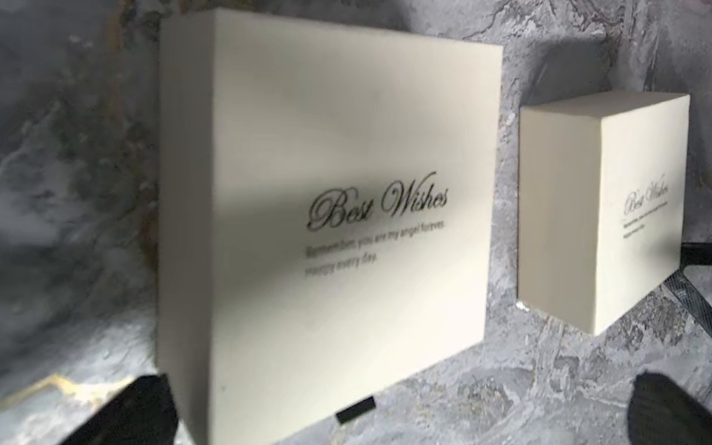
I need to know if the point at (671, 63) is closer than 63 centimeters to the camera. Yes
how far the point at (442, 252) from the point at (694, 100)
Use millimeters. I get 265 millimeters.
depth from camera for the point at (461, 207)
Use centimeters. Its depth is about 12.7 centimeters.
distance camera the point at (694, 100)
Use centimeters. Roughly 28.5 centimeters from the viewpoint.
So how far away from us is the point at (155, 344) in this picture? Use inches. Approximately 5.0 inches.
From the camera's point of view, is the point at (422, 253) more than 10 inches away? No
